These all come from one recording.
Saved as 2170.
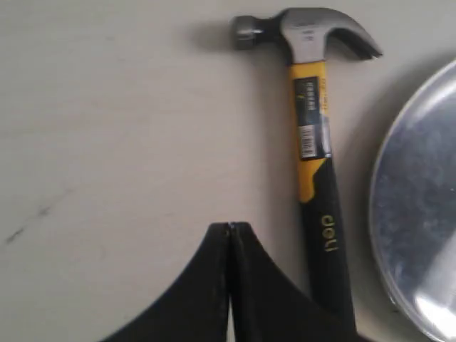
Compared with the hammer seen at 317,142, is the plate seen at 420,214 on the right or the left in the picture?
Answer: right
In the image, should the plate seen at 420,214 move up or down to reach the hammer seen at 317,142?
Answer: up
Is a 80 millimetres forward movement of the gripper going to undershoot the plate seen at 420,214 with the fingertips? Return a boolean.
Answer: true
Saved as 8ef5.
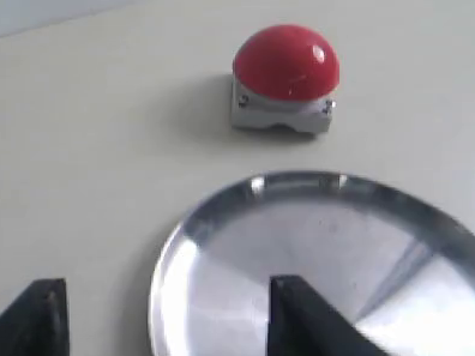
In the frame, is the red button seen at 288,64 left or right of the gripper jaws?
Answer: right
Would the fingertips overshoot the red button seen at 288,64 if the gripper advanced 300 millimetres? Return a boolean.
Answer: false
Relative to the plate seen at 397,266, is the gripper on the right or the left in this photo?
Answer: left
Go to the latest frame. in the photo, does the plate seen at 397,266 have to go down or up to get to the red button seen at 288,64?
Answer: up
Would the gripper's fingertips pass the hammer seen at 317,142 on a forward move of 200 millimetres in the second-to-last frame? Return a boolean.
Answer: true
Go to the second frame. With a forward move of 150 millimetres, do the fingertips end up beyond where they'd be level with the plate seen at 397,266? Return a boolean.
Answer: false
